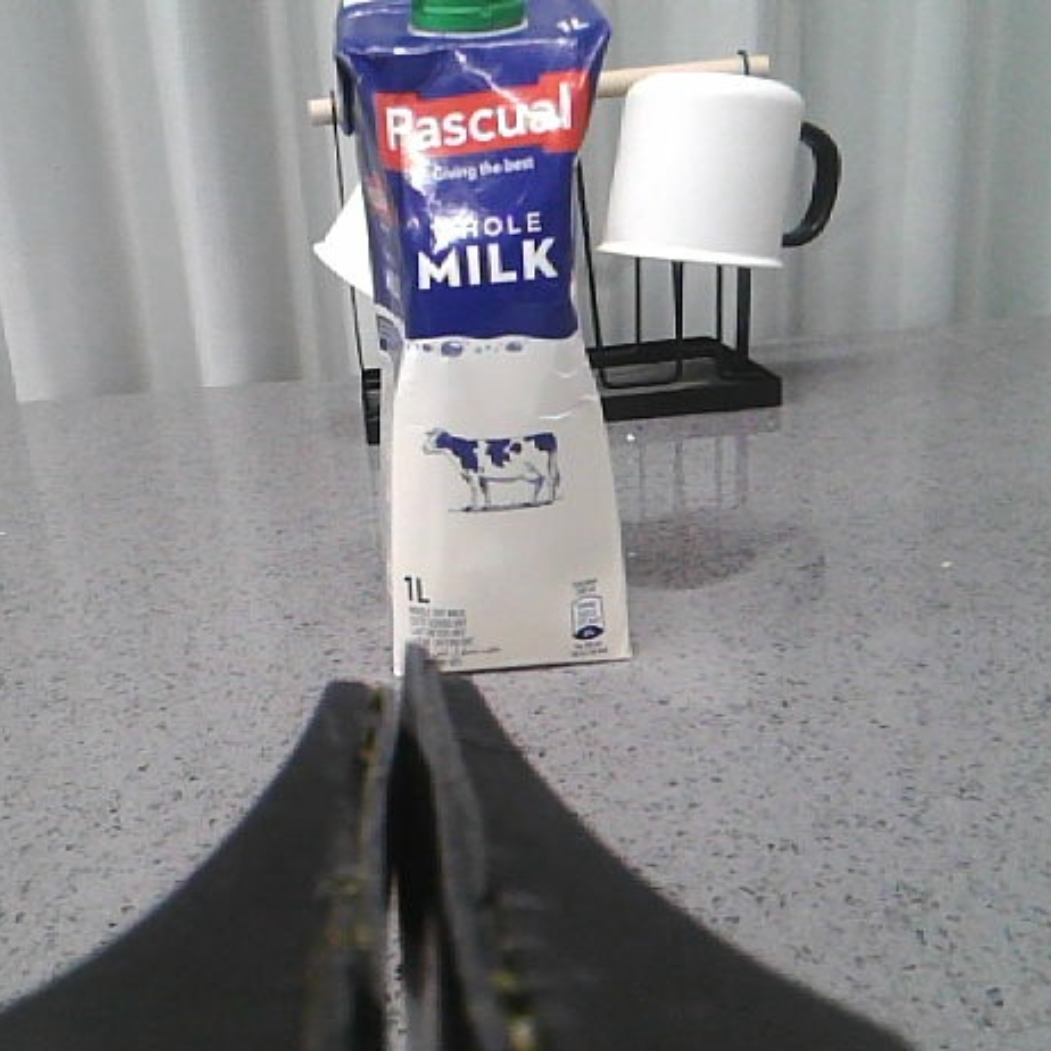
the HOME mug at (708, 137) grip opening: 3.4 inches
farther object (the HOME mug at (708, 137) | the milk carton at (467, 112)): The HOME mug
